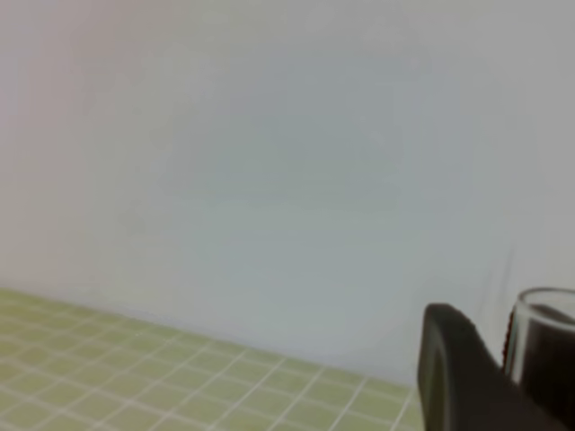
Q: camera to pixel (157, 268) distance pls
A. 49.9 inches B. 7.5 inches C. 26.5 inches D. 14.1 inches
A: C.
Q: How far is pixel (278, 58) from where the picture was taken?
A. 20.8 inches B. 40.7 inches
A: A.
Q: Need to know the nearer one: pixel (306, 162) or pixel (37, 315).
A. pixel (37, 315) B. pixel (306, 162)
A: B.
Q: Quick one: depth of pixel (179, 321)?
A. 53.0 inches B. 26.7 inches
A: B.
Q: Say the depth of pixel (21, 33).
A. 57.2 inches B. 26.4 inches C. 12.2 inches
A: B.
Q: What's the depth of pixel (278, 274) in this frame?
A. 23.4 inches B. 94.3 inches C. 189.4 inches D. 46.9 inches
A: A.
